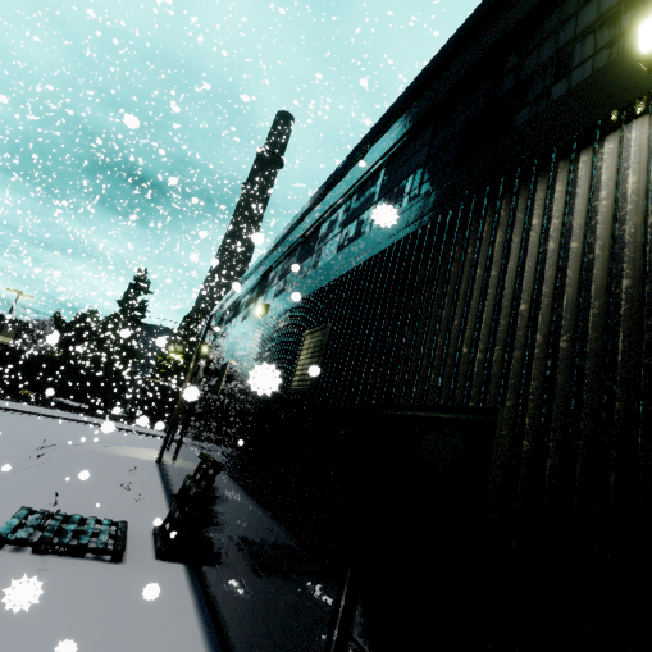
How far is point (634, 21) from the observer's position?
282cm

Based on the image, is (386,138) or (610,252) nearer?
(610,252)

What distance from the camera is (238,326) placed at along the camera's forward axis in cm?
1335

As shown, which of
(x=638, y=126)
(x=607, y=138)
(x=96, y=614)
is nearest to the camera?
(x=638, y=126)

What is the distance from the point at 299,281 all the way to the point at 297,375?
3.19 m

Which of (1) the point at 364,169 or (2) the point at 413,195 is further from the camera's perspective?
(1) the point at 364,169

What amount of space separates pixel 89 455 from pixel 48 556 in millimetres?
12148

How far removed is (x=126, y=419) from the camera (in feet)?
149

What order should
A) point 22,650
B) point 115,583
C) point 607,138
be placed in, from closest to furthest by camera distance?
1. point 607,138
2. point 22,650
3. point 115,583

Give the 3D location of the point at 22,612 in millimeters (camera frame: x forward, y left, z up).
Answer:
(5220, 3649, -3466)

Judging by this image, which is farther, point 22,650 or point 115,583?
point 115,583

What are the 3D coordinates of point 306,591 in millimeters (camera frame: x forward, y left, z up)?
(3939, 171, -2534)

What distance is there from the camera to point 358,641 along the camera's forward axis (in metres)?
3.25

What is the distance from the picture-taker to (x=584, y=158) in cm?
262

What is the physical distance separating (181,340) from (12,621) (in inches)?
2094

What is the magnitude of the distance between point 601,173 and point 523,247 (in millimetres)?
640

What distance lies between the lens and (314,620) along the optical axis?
3648 millimetres

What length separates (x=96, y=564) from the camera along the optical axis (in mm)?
7132

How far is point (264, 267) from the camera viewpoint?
12880mm

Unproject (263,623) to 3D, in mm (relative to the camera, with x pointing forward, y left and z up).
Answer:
(4540, 672, -3250)

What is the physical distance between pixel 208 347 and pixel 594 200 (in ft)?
57.9

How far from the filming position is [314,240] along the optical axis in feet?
29.6

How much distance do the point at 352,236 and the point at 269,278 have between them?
19.2 feet
